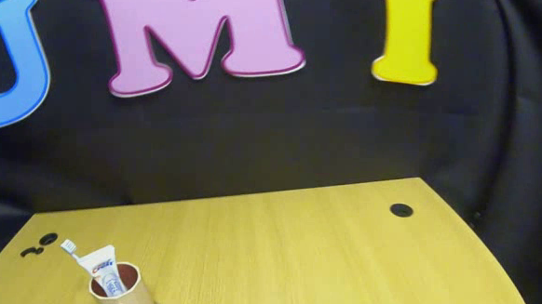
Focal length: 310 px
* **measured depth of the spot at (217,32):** 47.1 cm
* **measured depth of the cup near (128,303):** 29.3 cm
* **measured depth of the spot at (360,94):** 58.3 cm
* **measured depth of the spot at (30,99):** 43.7 cm
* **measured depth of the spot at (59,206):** 62.6 cm
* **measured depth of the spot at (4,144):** 47.0 cm
